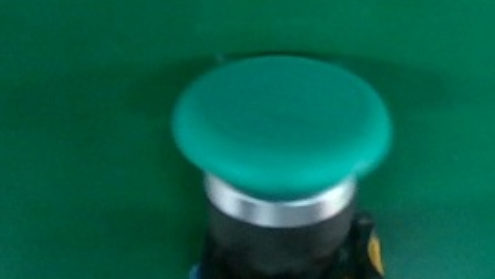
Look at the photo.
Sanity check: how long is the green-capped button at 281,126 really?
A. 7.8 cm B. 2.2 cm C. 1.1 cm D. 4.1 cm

D

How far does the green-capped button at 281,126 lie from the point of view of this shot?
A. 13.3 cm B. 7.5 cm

A

